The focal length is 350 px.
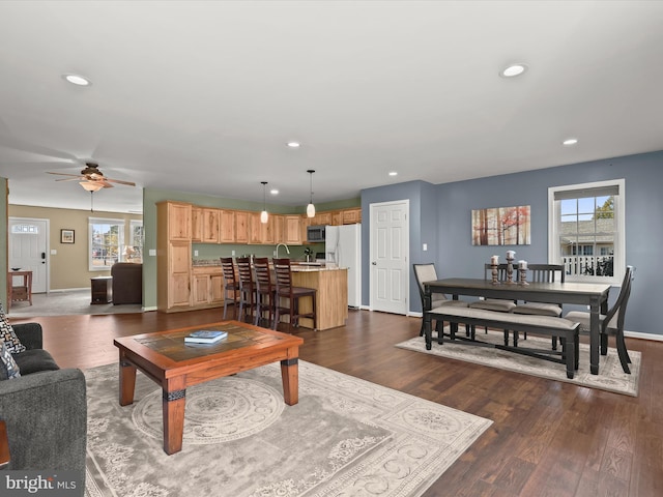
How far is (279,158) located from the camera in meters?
4.81

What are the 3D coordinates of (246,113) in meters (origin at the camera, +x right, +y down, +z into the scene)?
(-0.79, -1.24, 3.24)

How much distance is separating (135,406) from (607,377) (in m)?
3.96

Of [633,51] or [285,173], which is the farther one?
[285,173]

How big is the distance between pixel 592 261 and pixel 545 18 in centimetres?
430

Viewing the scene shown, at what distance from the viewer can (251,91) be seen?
282 centimetres

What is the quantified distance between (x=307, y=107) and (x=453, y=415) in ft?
8.91

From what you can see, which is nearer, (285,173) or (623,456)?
(623,456)

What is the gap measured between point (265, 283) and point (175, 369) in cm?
342

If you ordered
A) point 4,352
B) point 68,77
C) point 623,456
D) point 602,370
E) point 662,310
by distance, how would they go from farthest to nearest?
point 662,310 > point 602,370 > point 68,77 > point 623,456 > point 4,352

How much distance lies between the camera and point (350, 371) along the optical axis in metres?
3.38

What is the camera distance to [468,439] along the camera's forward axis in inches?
84.7

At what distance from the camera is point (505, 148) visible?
4.38 m

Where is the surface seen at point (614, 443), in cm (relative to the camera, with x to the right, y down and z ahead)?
(170, 117, 211)

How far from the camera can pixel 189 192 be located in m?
7.50

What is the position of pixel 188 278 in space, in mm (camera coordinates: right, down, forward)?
(-2896, 596, 7113)

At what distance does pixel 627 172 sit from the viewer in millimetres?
4695

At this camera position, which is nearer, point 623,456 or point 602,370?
point 623,456

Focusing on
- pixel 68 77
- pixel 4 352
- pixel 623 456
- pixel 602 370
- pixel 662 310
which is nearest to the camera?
pixel 4 352

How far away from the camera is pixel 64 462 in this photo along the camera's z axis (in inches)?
58.4

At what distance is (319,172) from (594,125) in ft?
11.5

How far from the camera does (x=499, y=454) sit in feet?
6.60

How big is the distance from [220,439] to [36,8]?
102 inches
